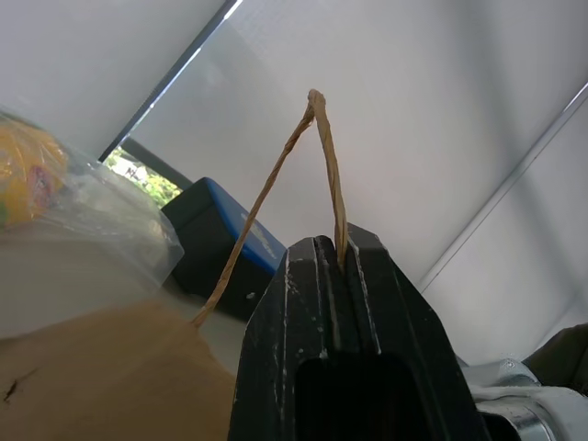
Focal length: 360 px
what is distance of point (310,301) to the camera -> approximately 2.5 in
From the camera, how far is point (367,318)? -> approximately 2.4 in
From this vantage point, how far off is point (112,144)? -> approximately 28.3 in
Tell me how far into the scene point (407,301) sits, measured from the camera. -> approximately 2.5 in
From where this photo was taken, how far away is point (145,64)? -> approximately 26.0 in
